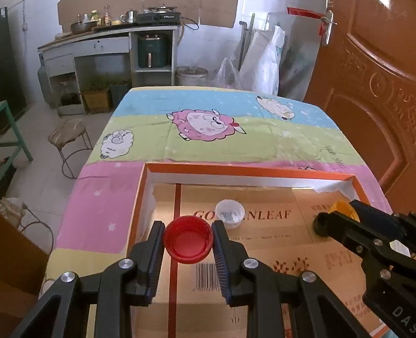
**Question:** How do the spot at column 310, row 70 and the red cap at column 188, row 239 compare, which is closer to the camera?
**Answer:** It's the red cap at column 188, row 239.

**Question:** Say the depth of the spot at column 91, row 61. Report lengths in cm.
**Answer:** The camera is 134.3 cm from the spot at column 91, row 61.

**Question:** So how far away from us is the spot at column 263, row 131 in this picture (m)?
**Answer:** It's roughly 0.342 m from the lens.

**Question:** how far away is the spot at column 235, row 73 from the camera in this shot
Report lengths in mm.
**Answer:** I'd estimate 1133 mm.

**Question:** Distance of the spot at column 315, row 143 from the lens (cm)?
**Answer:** It's roughly 34.5 cm from the lens.

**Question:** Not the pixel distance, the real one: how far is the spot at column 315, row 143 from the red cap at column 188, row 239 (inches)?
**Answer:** Best guess: 13.3 in.

